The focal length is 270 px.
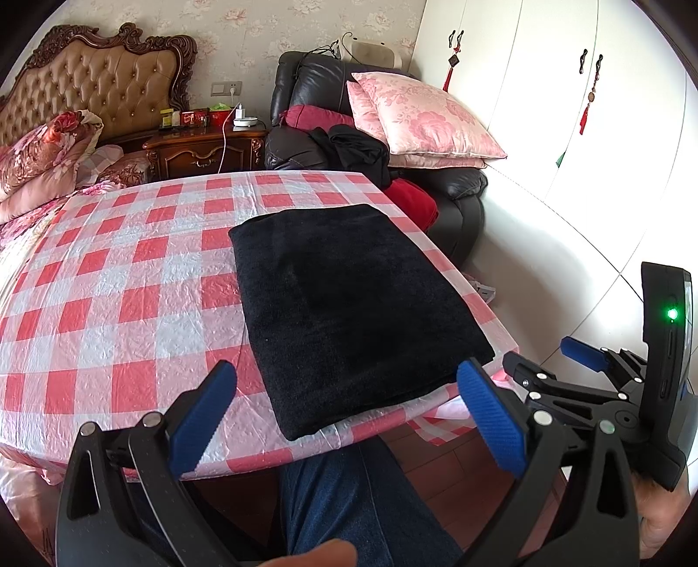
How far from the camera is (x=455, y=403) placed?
32.8 centimetres

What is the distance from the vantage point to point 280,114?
102.5cm

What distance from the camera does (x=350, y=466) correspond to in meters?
0.260

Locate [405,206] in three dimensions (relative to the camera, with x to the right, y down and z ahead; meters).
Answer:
(0.173, -0.253, 0.799)

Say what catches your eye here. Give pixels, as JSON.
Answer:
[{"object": "red-and-white checked table", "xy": [109, 270]}, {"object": "bed", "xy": [39, 182]}]

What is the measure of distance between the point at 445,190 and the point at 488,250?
1.096 ft

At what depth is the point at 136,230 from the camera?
13.54 inches

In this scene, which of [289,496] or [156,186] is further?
[156,186]

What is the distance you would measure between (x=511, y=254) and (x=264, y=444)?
1.116 meters

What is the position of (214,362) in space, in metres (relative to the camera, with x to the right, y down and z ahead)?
(-0.133, 0.072, 0.232)

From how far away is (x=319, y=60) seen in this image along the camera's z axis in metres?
0.973

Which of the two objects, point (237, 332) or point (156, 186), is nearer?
point (237, 332)

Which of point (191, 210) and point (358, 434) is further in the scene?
point (191, 210)

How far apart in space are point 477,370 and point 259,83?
1738 millimetres

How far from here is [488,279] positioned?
1.101m

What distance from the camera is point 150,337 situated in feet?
0.750

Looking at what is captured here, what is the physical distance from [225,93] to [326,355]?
5.467ft

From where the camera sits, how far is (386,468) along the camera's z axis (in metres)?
0.274
